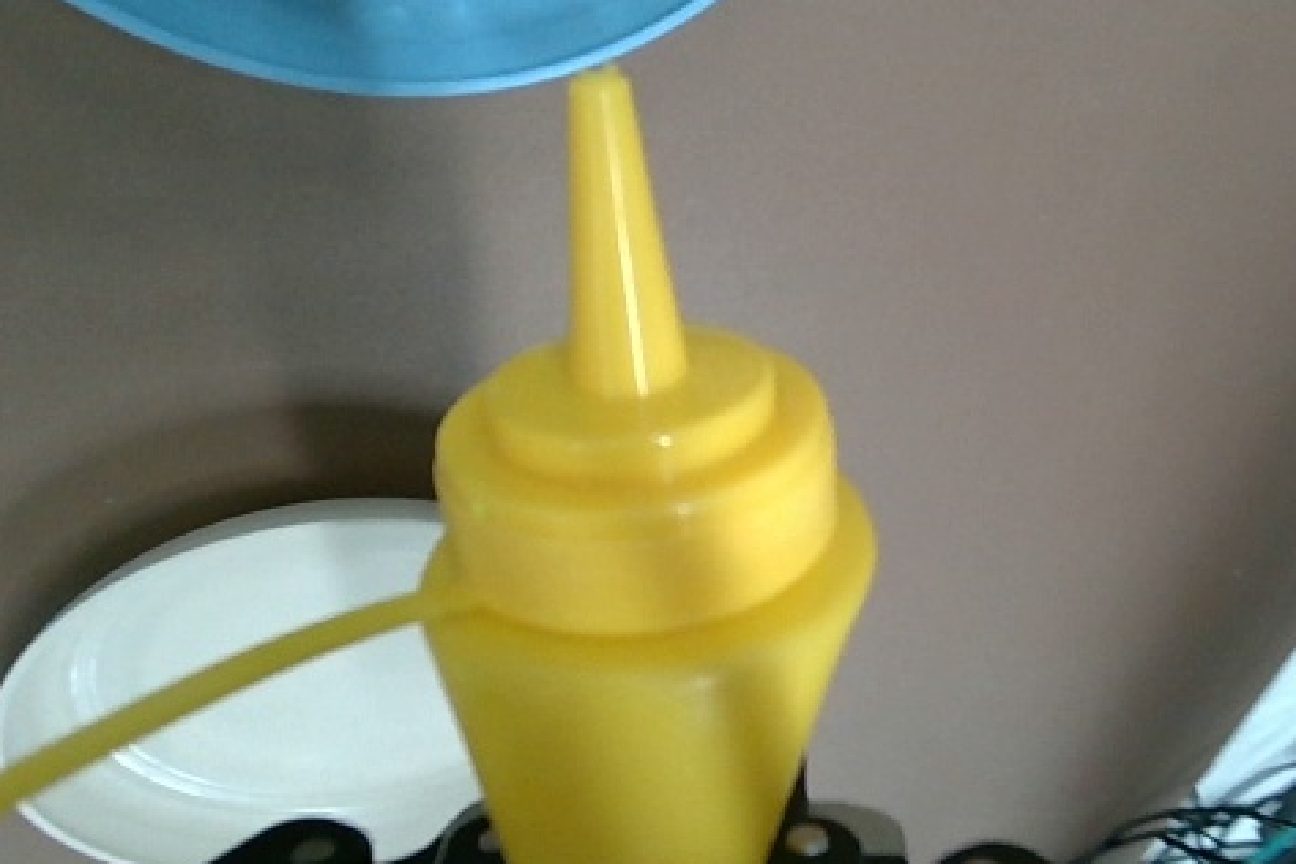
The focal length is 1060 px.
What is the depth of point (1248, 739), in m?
0.614
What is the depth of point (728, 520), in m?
0.098
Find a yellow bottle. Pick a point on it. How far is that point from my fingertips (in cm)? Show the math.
Where the fingertips would meet: pixel (711, 761), depth ≈ 16.4 cm
Yellow bottle: pixel (654, 556), depth ≈ 9.6 cm
Ahead = object depth − fingertip depth = 9.6 − 16.4 = -6.8 cm
Right of the fingertips ≈ -0.1 cm
Down from the fingertips ≈ -4.3 cm
Total distance = √(ahead² + right² + down²) = √((-6.8)² + (-0.1)² + (-4.3)²) = 8.0 cm
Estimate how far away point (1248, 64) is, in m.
0.311
